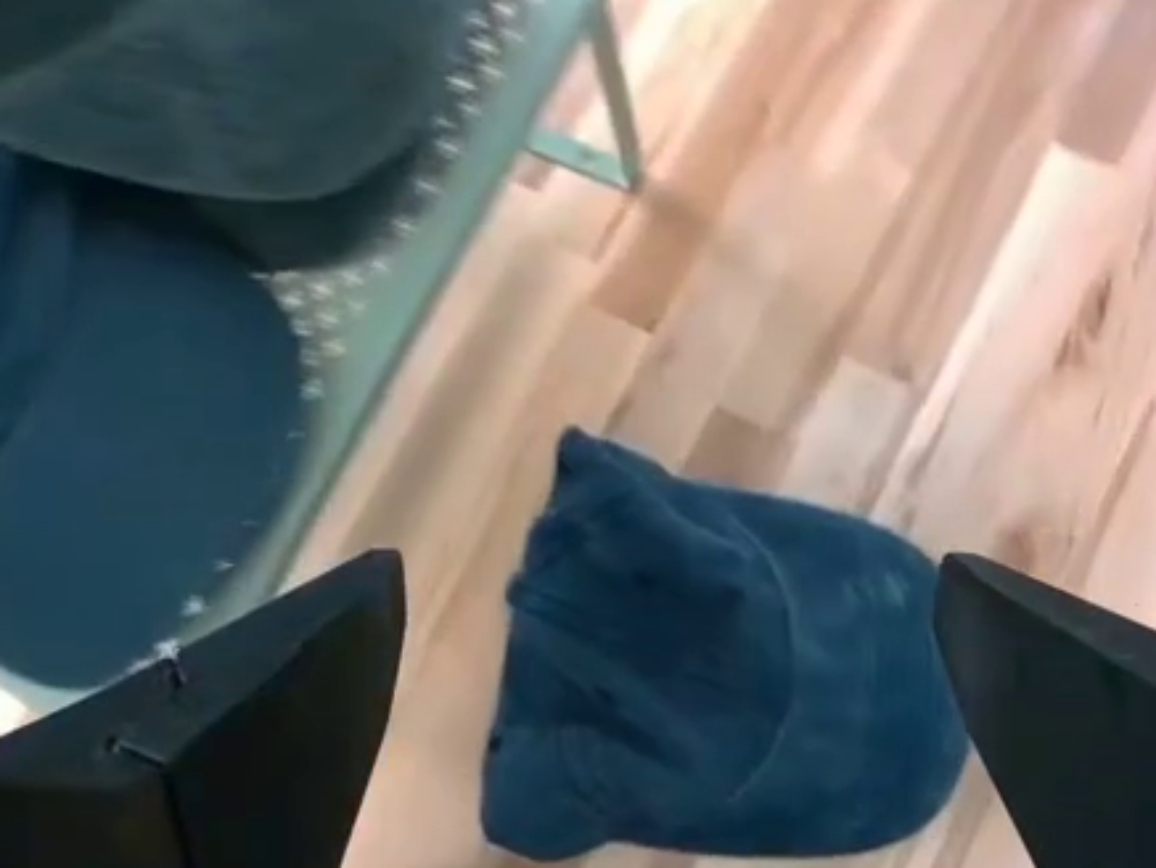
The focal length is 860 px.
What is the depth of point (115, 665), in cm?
25.7
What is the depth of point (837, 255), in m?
0.428
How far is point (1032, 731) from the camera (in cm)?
8.5
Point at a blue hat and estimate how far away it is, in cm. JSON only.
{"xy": [731, 665], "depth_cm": 35.5}
